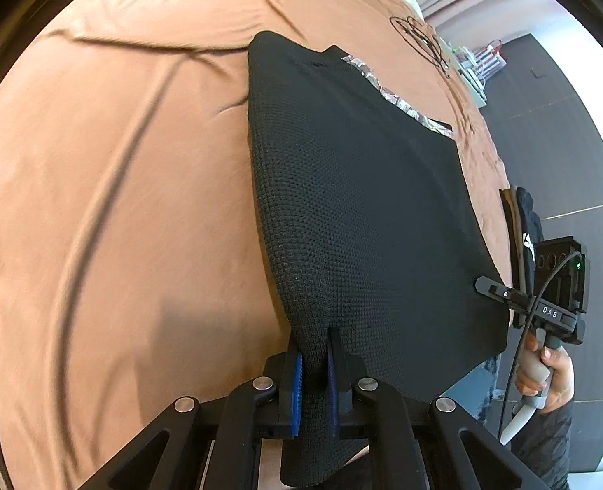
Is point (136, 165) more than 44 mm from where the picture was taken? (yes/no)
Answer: yes
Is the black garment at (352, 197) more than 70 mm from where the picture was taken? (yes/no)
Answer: yes
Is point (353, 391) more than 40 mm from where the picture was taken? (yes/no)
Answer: yes
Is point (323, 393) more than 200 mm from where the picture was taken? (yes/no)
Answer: no
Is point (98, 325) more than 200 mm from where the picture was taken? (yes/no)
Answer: no
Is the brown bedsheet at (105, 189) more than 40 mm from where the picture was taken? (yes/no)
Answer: yes
